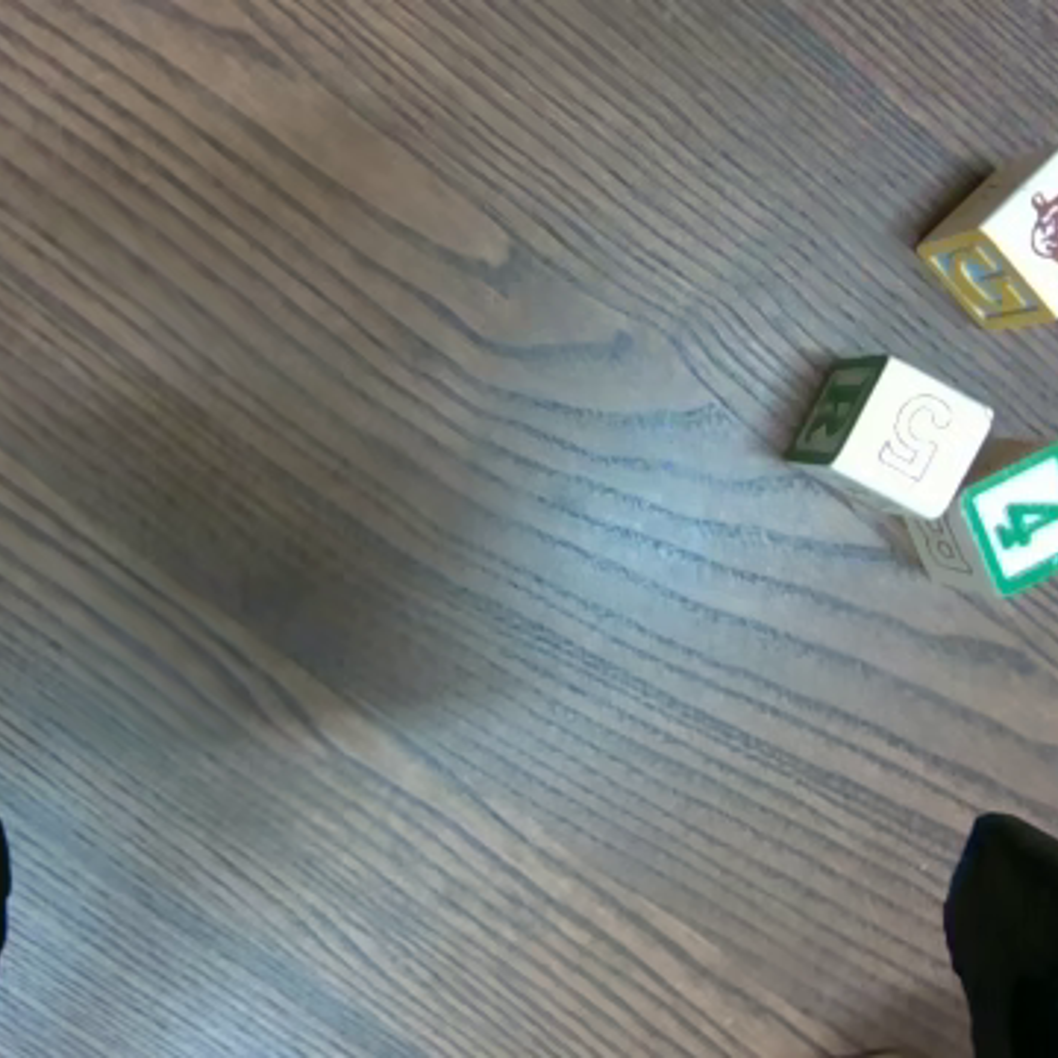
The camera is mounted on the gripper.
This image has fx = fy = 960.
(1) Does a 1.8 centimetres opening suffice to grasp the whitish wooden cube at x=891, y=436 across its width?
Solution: no
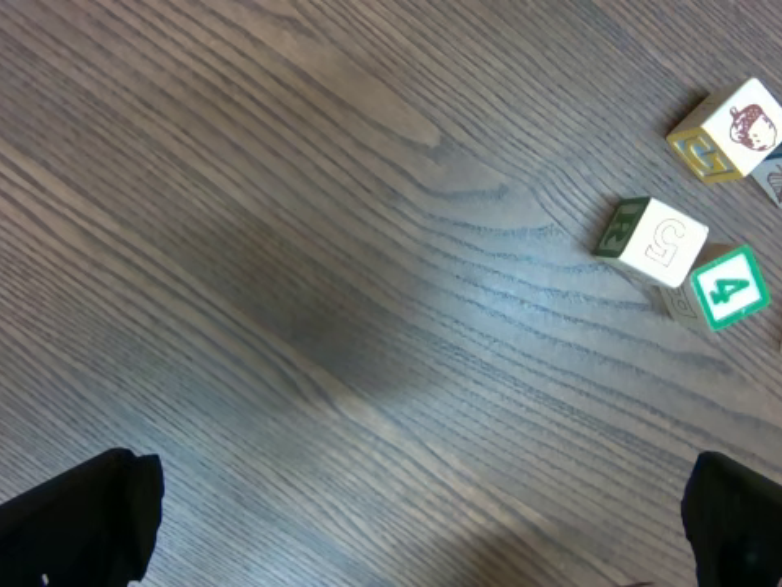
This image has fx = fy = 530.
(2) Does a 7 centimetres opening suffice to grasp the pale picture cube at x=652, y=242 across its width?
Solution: yes
